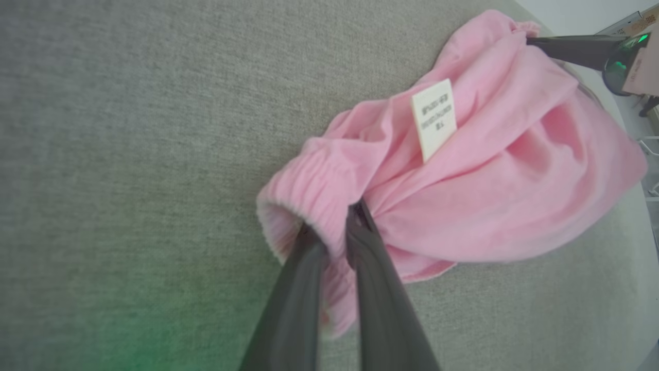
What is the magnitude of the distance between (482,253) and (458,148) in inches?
2.22

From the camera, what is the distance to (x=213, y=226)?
0.086 m

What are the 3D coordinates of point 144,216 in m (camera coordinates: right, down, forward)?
(-0.059, 0.013, 0.078)

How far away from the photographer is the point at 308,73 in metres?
0.109

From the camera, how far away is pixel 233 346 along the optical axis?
0.085m

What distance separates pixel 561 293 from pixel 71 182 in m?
0.293

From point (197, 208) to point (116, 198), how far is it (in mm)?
23

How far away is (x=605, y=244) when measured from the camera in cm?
24.3

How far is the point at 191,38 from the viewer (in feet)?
0.298

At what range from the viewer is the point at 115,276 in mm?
73

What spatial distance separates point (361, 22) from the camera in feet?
0.418

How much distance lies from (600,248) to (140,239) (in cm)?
36.9

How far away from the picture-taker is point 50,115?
0.071 m

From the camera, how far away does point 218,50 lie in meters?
0.094

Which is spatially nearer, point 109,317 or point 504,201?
point 109,317

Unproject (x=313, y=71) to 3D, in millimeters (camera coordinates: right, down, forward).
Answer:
(-7, -46, 110)

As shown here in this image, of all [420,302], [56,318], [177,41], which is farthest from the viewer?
[420,302]

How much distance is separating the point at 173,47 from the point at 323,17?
67 millimetres

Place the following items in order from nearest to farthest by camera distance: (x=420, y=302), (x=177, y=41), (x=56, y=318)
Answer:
(x=56, y=318)
(x=177, y=41)
(x=420, y=302)

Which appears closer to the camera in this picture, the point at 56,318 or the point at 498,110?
the point at 56,318

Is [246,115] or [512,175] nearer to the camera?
[246,115]

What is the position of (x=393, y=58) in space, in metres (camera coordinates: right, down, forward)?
(0.035, -0.062, 0.133)
